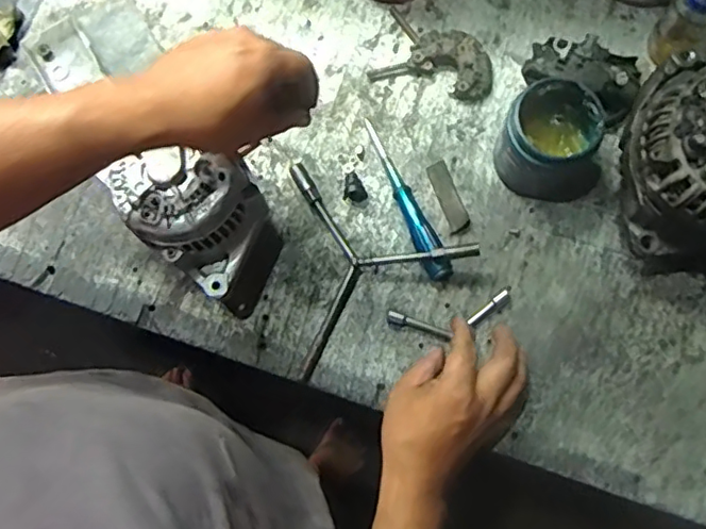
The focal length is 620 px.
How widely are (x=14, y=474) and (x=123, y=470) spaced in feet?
0.185

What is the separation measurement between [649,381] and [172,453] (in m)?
0.489

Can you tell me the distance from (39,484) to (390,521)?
278 mm

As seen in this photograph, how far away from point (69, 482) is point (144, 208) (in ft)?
0.829

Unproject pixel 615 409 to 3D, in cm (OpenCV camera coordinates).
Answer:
(27.2, 15.0, 64.0)

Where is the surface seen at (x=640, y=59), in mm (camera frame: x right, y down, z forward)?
(334, -238, 715)

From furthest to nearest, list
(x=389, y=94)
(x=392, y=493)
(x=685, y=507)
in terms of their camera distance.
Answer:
(x=389, y=94) → (x=685, y=507) → (x=392, y=493)

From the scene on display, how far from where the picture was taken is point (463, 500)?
6.698 feet

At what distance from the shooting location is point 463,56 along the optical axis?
70.1 centimetres

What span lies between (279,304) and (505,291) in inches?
9.54

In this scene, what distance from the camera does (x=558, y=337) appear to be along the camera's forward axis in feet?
2.148

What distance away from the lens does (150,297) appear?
0.677 m

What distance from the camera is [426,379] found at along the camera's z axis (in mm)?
553

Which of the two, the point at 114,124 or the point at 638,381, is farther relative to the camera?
the point at 638,381

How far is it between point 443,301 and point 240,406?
1.016 m

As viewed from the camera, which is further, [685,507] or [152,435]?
[685,507]

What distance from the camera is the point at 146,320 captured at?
2.216 feet

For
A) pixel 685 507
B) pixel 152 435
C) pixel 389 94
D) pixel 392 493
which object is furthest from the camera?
pixel 389 94

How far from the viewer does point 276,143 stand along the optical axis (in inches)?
28.23

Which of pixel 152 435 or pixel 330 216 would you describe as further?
pixel 330 216

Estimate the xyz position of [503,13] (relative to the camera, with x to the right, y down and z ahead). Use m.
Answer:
(0.180, -0.301, 0.739)

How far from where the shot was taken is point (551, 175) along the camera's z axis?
2.184 ft

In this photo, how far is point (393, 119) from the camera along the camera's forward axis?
0.716 metres
